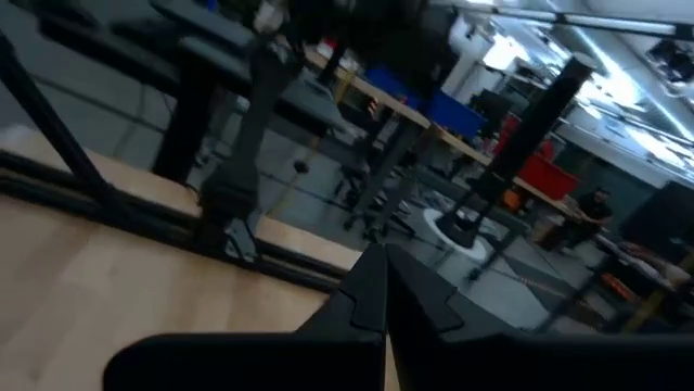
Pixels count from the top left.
Estimate the camera's range to the spot at <31, 192>. Reply in plain English. -> The depth of the spot at <31, 192> is 0.52 metres.
Judge whether the spot at <218, 65> lies more than 1.4 metres away from the camera. -> no
For the log: distance between the spot at <331, 162> and the spot at <602, 47>? Reply in plain English. -> Measured point to point, the spot at <331, 162> and the spot at <602, 47> are 3.82 metres apart.
From the camera, how far is the spot at <602, 47>? Reply in plain English. -> The camera depth at the spot at <602, 47> is 4.45 metres.
Report the depth value at the spot at <256, 103>. Reply in plain English. -> The camera's distance to the spot at <256, 103> comes out to 0.57 metres.
Not the pixel distance, the real one: how far is the spot at <31, 192> from the spot at <462, 209>? Reply in plain English. -> Straight-line distance, the spot at <31, 192> to the spot at <462, 209>: 1.73 metres.
